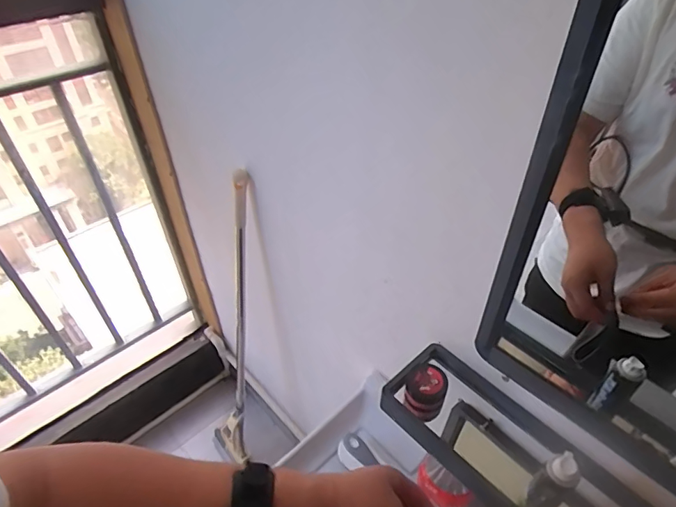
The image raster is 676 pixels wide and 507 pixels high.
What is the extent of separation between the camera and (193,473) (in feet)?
1.393

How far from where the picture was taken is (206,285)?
5.404 feet

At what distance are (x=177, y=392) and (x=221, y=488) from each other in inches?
55.43

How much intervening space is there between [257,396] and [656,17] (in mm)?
1498

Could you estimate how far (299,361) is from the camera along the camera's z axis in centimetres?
157.0

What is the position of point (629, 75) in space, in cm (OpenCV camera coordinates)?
(50.8, -31.0, 78.4)

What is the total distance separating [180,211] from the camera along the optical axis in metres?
1.511

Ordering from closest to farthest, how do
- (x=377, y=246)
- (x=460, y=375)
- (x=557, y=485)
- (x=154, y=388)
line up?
(x=557, y=485), (x=460, y=375), (x=377, y=246), (x=154, y=388)

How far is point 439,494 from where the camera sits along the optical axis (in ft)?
2.094

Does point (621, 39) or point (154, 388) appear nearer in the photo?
point (621, 39)

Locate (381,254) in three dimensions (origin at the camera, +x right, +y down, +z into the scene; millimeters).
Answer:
(132, 5, 1399)

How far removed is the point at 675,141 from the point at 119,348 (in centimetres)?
163.2

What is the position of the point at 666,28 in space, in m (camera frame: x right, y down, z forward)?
(0.529, -0.362, 0.724)

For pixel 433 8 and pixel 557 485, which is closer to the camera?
pixel 557 485

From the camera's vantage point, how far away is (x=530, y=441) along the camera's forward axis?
25.54 inches

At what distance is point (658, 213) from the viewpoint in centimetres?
76.8

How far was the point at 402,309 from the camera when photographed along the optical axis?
4.880 ft

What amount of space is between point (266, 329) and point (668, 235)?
3.672ft

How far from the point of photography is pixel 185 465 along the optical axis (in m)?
0.426

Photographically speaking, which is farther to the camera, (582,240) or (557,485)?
(582,240)

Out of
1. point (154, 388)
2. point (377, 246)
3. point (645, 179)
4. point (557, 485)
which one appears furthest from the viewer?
point (154, 388)

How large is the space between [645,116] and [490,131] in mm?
377

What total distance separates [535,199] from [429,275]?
0.994m
